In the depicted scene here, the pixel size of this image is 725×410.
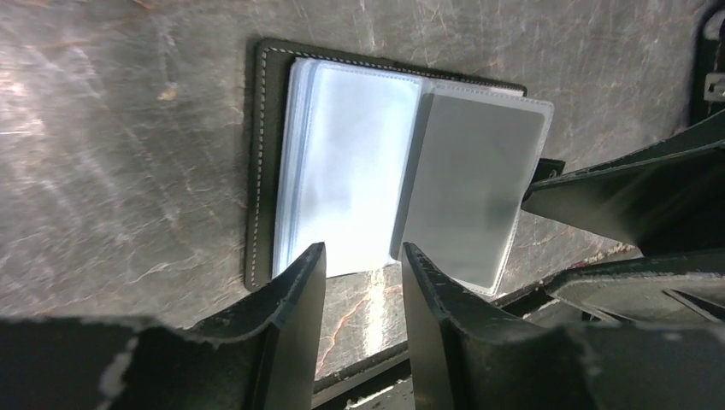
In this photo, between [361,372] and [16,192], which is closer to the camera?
[16,192]

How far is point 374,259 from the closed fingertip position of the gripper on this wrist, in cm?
3.9

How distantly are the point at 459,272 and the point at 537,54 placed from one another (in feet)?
0.44

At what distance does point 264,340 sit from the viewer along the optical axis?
0.210 ft

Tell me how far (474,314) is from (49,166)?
0.13m

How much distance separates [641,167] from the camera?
0.15 metres

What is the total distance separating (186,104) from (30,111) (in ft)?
0.13

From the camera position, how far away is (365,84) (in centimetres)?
14.7

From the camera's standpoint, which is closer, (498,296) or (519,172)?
(519,172)

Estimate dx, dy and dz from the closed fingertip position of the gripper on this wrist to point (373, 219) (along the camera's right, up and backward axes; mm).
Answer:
(4, 12, -27)

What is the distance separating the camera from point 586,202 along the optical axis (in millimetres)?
165

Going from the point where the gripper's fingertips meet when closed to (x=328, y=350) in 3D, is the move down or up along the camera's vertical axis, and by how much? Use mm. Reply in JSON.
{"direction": "down", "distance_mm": 63}

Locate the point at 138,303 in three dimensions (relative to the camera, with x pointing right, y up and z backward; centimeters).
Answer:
(-8.8, -3.7, -14.1)

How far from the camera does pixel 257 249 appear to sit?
0.16 m

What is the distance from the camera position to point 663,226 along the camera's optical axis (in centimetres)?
17.5

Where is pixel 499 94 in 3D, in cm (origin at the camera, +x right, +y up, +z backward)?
(7.1, 6.1, -20.0)

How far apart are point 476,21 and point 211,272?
0.17 m

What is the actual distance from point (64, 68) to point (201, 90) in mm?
37

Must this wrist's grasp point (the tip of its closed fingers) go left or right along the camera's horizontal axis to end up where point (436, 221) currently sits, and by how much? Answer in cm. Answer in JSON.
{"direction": "right", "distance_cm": 3.5}

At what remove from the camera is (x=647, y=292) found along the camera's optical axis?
0.421ft

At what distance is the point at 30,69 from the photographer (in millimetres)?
101

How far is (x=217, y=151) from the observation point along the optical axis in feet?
0.45

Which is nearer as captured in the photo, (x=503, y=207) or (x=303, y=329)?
(x=303, y=329)

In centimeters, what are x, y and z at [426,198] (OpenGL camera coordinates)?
(2.8, 0.4, -18.0)

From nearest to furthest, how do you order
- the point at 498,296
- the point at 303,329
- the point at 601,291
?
the point at 303,329 < the point at 601,291 < the point at 498,296

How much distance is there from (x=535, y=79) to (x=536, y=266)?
0.16 metres

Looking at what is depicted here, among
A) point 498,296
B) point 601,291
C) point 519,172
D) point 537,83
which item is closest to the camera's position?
point 601,291
